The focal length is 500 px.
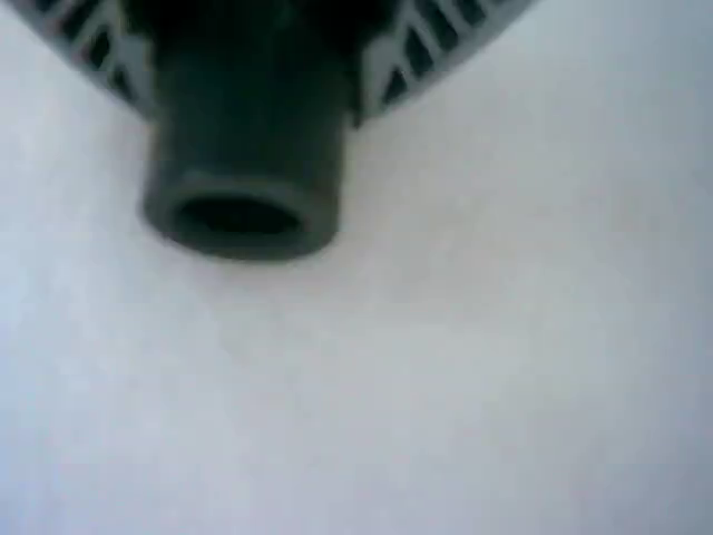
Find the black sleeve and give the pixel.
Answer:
[245, 178]

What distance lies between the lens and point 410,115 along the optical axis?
0.115 m

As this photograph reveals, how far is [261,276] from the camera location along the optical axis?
0.132 meters

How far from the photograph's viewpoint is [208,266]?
13.1cm
